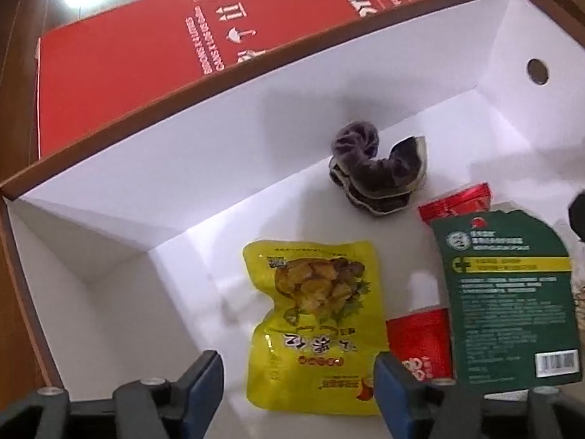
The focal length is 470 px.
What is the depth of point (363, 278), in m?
0.271
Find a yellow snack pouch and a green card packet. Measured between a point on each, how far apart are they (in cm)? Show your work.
Yellow snack pouch: pixel (317, 344), depth ≈ 24.9 cm
Green card packet: pixel (506, 264), depth ≈ 25.0 cm
Offset across the image ≈ 11.6 cm
Depth offset = 25.0 - 24.9 = 0.1 cm
Total distance = √(offset across the image² + depth offset²) = √(11.6² + 0.1²) = 11.6 cm
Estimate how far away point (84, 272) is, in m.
0.261
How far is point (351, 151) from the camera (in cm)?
27.7
